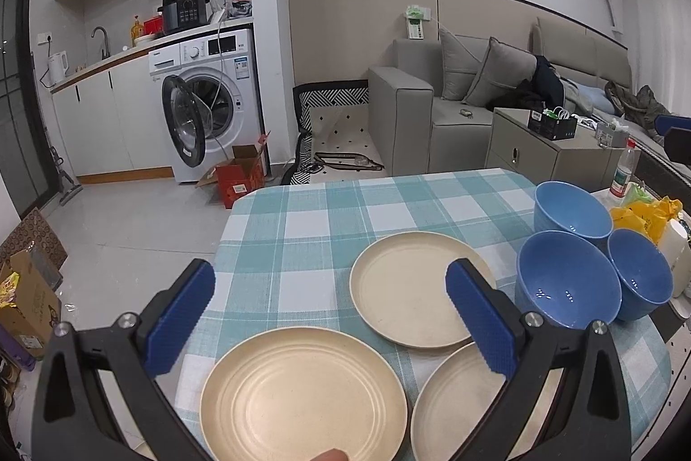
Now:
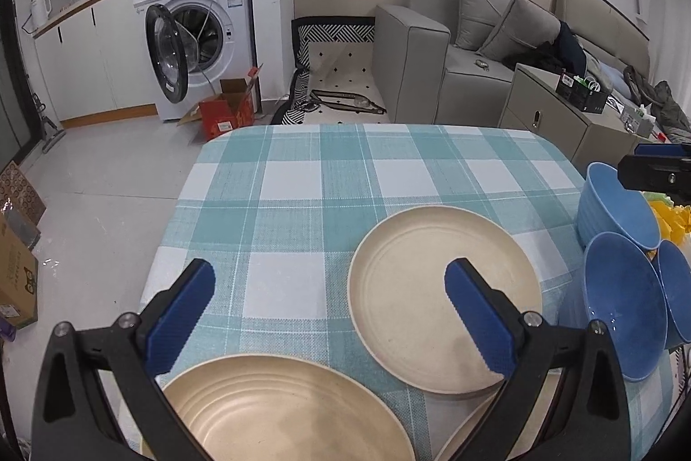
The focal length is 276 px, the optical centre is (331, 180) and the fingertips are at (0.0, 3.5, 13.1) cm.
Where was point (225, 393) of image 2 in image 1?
[266, 361]
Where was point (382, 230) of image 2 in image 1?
[372, 250]
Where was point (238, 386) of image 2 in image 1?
[276, 355]
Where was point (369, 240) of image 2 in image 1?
[363, 257]
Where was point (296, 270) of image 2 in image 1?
[313, 281]
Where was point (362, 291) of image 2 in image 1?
[360, 289]
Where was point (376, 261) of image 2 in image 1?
[369, 271]
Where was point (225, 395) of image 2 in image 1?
[267, 362]
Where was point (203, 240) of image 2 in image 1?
[245, 266]
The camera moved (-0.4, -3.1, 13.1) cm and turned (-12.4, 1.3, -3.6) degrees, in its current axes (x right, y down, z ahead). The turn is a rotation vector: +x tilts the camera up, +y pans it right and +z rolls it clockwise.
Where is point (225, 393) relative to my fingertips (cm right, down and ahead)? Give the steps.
In image 1: (266, 361)
Lens distortion: too large to triangulate
Estimated depth: about 15.5 cm
Right of the camera: about -8.3 cm
Down from the camera: about 16.6 cm
From the fingertips = (right, down, depth) - fingertips = (-8.3, 16.6, 15.5) - (0.0, 3.5, 13.1) = (-8.3, 13.1, 2.4) cm
Between the fingers? no
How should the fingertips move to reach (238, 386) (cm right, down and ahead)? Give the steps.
In image 1: (276, 355)
Lens distortion: too large to triangulate
Estimated depth: about 16.1 cm
Right of the camera: about -7.1 cm
Down from the camera: about 15.9 cm
From the fingertips = (right, down, depth) - fingertips = (-7.1, 15.9, 16.1) - (0.0, 3.5, 13.1) = (-7.1, 12.4, 3.0) cm
Between the fingers? no
